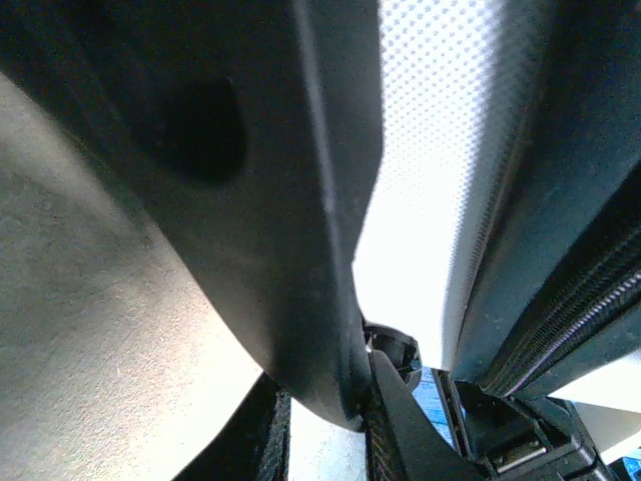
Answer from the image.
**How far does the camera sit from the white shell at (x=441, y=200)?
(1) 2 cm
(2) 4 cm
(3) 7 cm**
3

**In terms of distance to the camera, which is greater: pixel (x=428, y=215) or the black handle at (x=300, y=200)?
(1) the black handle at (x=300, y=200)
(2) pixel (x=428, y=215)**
2

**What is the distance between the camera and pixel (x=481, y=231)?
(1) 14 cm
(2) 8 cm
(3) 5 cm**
2

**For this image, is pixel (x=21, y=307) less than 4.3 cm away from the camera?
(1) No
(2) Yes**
1

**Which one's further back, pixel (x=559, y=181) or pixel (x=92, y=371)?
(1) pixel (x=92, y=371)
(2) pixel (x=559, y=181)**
1

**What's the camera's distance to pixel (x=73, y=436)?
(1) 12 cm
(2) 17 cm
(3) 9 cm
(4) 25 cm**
3

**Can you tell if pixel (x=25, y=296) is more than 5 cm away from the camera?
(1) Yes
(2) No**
1

